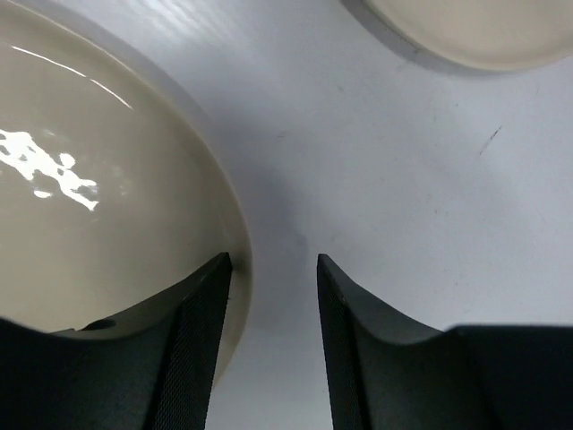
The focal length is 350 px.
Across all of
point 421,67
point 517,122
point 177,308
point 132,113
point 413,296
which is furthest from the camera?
point 413,296

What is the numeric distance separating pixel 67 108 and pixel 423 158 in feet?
0.483

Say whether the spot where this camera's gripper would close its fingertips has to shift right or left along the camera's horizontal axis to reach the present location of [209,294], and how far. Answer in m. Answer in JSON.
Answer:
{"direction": "left", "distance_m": 0.018}

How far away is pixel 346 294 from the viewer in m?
0.097

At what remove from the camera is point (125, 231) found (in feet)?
0.447

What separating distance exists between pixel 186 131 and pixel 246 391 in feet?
0.465

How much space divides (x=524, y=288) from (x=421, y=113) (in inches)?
5.85

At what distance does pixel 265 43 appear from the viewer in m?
0.128

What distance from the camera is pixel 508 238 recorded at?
0.665ft

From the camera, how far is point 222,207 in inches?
5.76

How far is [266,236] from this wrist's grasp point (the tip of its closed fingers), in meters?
0.013

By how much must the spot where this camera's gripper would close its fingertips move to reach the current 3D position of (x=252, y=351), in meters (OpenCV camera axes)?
(-0.011, 0.052, 0.031)

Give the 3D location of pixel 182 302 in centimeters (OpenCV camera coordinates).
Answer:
(-2.6, 2.2, 9.0)

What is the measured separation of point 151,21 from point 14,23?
0.130ft

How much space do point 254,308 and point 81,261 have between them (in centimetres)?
7.8

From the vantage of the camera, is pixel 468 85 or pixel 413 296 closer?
pixel 468 85

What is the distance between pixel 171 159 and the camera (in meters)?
0.133

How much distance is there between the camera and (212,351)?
11.3 cm

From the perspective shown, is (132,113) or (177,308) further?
(132,113)

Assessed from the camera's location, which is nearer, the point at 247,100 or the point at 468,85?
the point at 247,100

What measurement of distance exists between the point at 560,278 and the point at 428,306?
0.104 meters

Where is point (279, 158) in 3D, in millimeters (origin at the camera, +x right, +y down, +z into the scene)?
(-2, -25, 146)

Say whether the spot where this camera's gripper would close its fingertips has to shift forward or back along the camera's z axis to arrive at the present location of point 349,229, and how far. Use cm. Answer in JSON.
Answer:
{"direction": "forward", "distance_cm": 2.0}

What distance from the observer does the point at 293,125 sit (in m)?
0.142

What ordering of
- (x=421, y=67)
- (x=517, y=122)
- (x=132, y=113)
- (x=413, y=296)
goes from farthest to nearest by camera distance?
(x=413, y=296)
(x=517, y=122)
(x=421, y=67)
(x=132, y=113)

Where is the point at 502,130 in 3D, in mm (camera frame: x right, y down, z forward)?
(108, -43, 172)

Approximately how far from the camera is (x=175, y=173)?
0.135 metres
